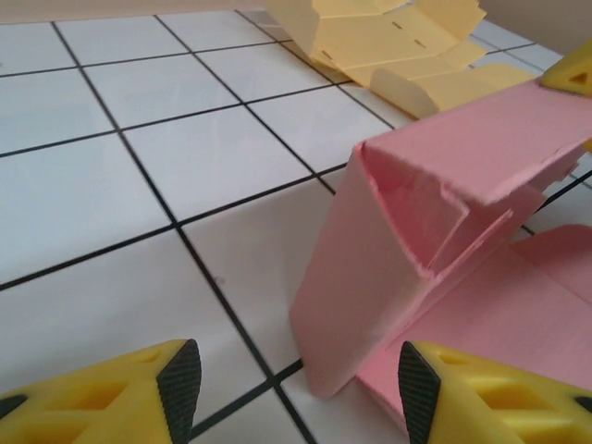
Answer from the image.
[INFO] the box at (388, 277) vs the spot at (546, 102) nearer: The box at (388, 277)
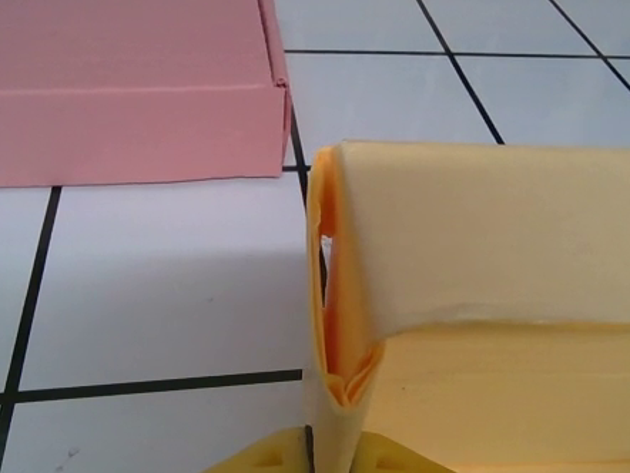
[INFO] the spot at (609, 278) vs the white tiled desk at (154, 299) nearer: The spot at (609, 278)
